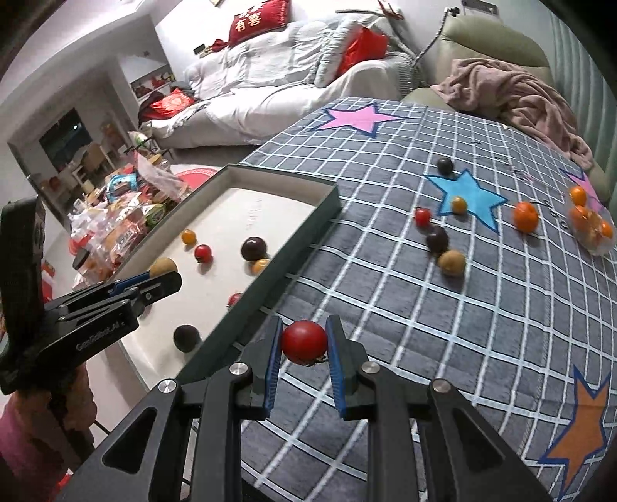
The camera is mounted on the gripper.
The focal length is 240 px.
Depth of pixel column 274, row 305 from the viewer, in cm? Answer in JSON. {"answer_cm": 22.3}
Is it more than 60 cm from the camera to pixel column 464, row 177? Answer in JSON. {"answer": false}
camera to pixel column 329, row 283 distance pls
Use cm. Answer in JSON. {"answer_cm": 22.4}
